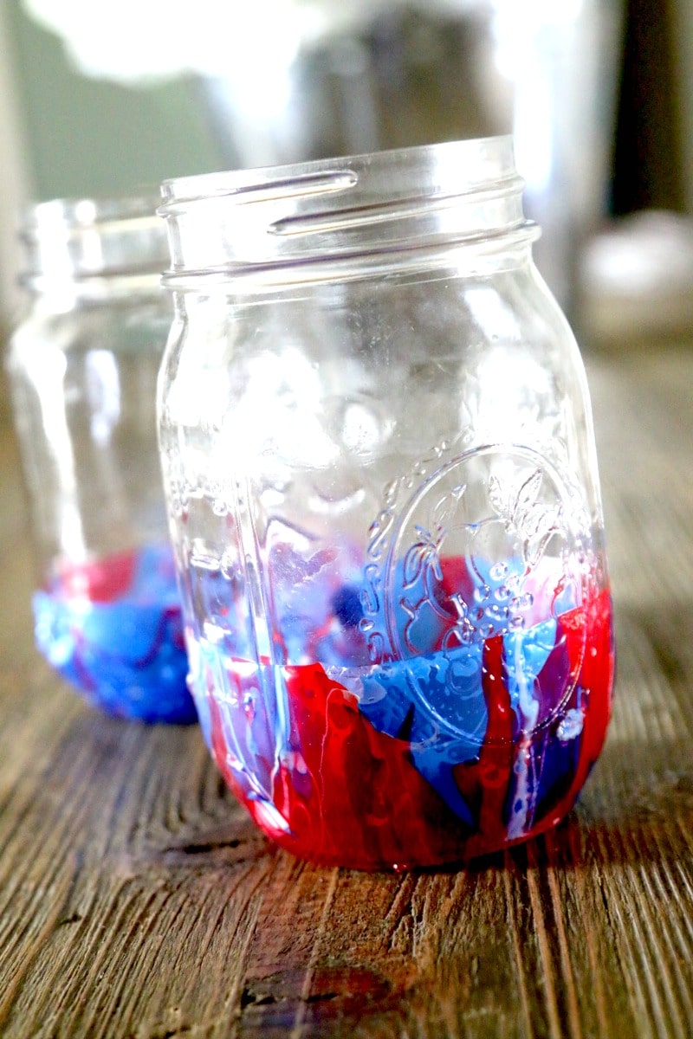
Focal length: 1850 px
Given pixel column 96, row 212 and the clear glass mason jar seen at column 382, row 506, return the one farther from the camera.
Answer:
Pixel column 96, row 212.
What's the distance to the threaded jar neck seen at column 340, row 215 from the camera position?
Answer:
Roughly 32.5 centimetres from the viewpoint.
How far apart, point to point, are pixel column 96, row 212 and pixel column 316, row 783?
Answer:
About 16.3 centimetres.
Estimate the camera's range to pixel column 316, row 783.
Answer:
Maybe 33.4 centimetres.
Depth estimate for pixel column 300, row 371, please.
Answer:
I'd estimate 36.2 centimetres.
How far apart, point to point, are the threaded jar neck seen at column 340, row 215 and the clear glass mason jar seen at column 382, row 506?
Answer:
It's about 5.7 centimetres.
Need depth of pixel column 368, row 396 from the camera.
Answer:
The camera is 36.9 centimetres from pixel column 368, row 396.
